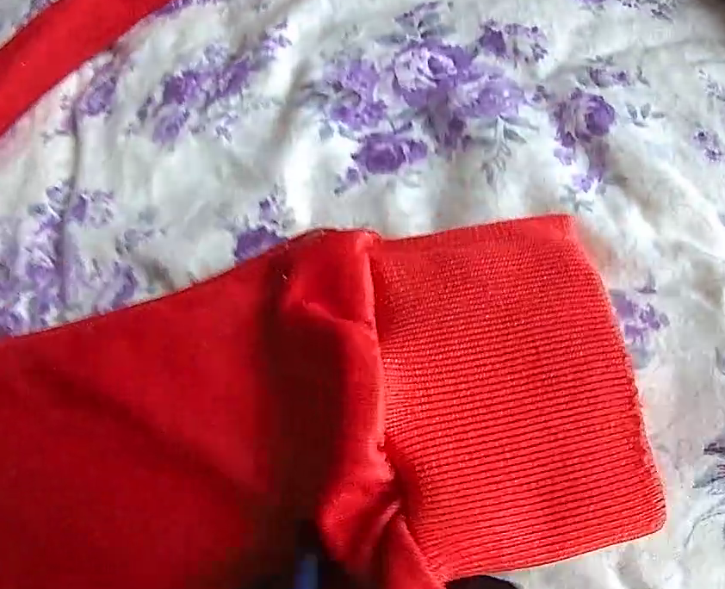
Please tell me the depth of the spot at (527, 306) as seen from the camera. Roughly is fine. 10 cm
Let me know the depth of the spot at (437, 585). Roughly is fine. 9 cm
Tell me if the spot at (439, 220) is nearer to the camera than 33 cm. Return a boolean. true
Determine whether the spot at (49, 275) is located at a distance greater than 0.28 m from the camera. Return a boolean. false
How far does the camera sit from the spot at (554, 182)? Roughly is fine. 13 cm
